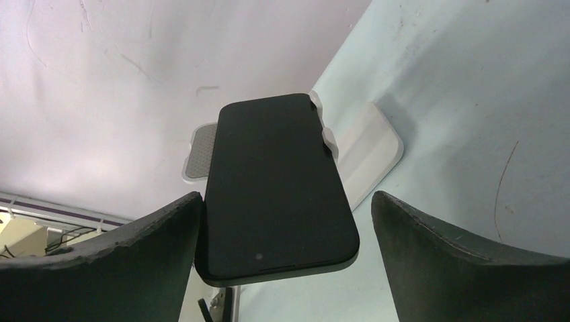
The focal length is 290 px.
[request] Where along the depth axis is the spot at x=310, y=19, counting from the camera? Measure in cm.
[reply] 35.2 cm
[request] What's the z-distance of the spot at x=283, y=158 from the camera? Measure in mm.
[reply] 166 mm
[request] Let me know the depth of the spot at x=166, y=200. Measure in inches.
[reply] 23.8 in
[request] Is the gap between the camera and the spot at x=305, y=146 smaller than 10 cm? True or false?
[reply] false
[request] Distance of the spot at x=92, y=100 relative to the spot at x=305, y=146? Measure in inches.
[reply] 16.0 in
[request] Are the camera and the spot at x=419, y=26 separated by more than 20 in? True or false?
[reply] false
